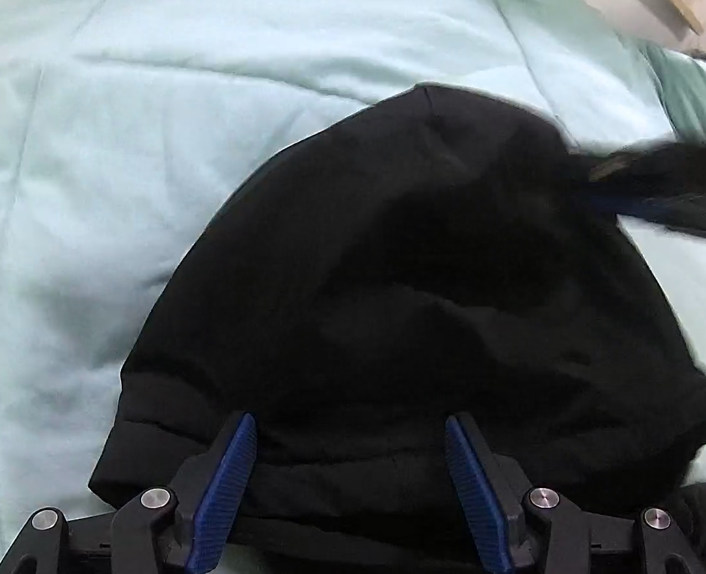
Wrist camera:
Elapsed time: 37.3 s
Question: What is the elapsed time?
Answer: 37.3 s

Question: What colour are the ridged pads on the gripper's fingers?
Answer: The ridged pads are blue.

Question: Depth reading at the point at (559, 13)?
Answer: 382 mm

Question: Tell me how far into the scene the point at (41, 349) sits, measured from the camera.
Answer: 105 mm

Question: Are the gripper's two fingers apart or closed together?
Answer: The two fingers are apart, with a wide gap between them.

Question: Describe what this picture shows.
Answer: A gripper with two fingers is held over a piece of dark fabric lying on pale bedding, with another dark, blurry object coming in from the right.

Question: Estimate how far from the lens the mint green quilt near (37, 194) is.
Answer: 123 mm

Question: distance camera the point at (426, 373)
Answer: 120 mm

